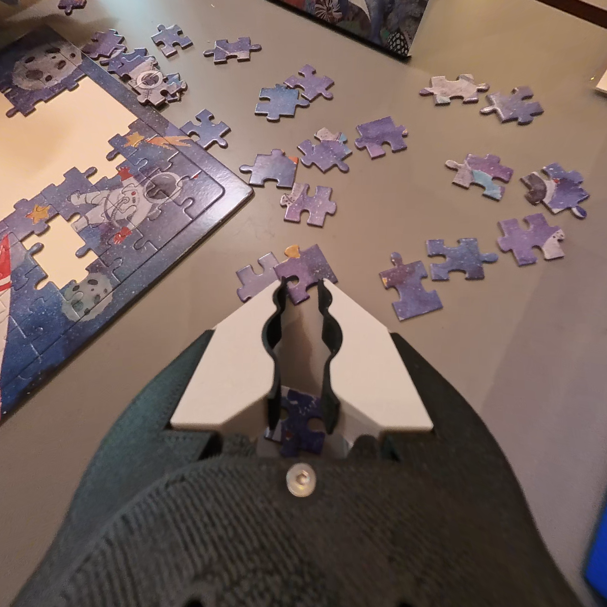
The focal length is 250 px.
the surface at (567, 235) compared to the surface at (11, 126), nearer	The surface at (567, 235).
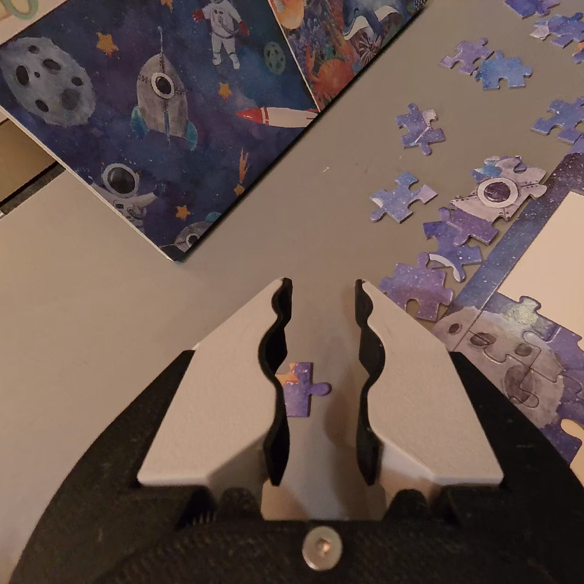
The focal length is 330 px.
the surface at (575, 446) compared to the surface at (6, 222), nearer	The surface at (575, 446).
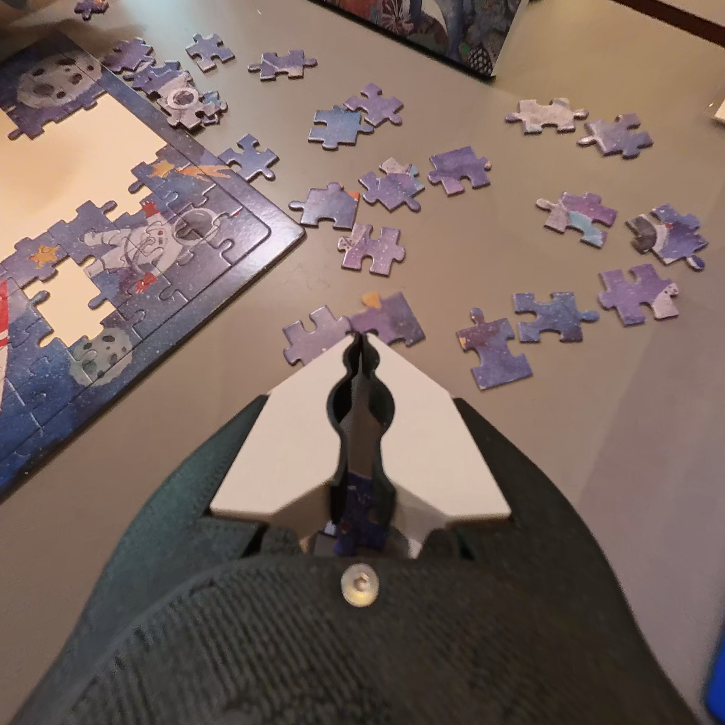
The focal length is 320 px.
the surface at (626, 150) compared to the surface at (419, 27), nearer	The surface at (626, 150).
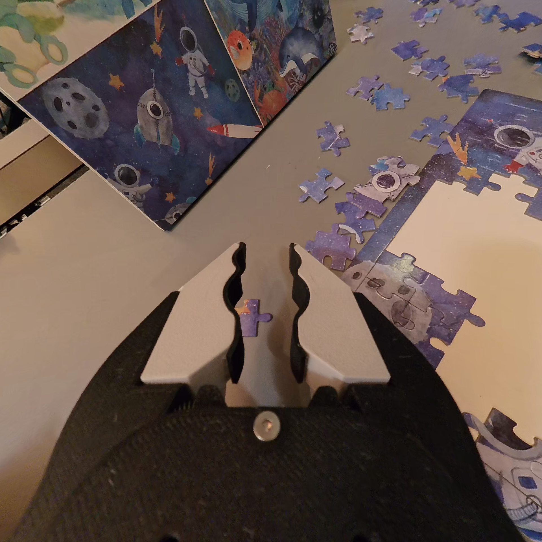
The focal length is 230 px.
the surface at (12, 220) compared to the surface at (184, 197), nearer	The surface at (184, 197).
